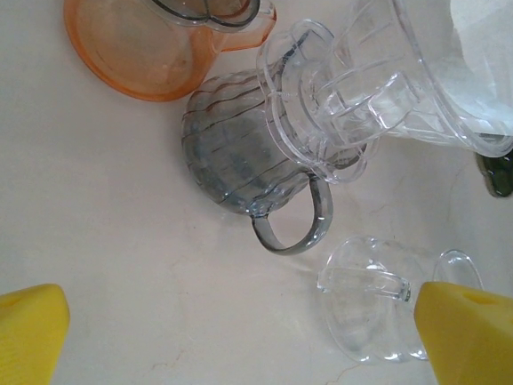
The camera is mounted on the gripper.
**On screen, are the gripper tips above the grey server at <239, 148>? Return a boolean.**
false

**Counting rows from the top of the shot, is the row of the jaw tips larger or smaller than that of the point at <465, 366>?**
smaller

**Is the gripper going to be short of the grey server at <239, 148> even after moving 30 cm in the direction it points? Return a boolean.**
false

